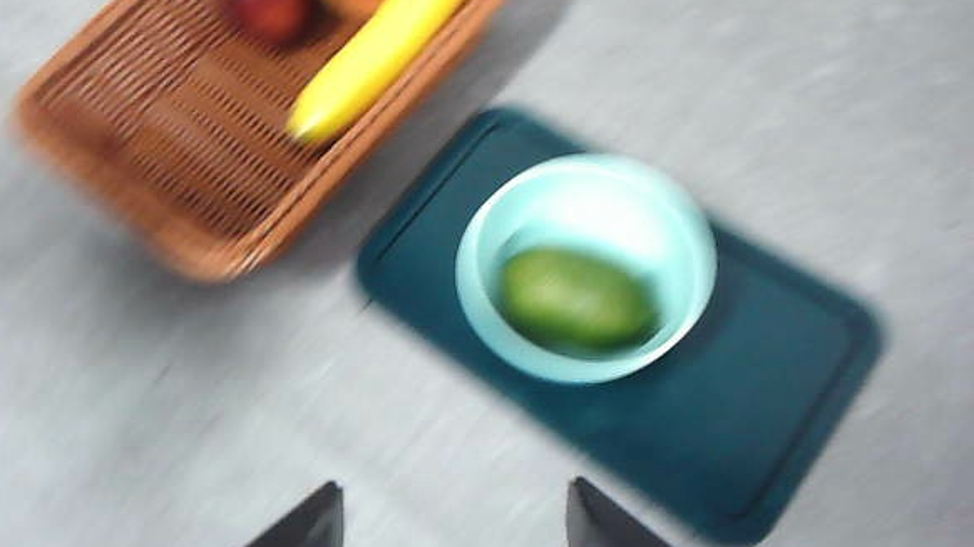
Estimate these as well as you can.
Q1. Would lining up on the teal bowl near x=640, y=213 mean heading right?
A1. yes

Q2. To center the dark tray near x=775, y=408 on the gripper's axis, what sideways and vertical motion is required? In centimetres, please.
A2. Shift 16.9 centimeters right and 11.3 centimeters down.

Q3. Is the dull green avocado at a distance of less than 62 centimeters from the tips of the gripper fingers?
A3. yes

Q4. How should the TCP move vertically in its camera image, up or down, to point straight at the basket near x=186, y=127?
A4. Up, as the camera sees it.

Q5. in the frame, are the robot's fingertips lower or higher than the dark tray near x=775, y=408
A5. The robot's fingertips are lower in the frame.

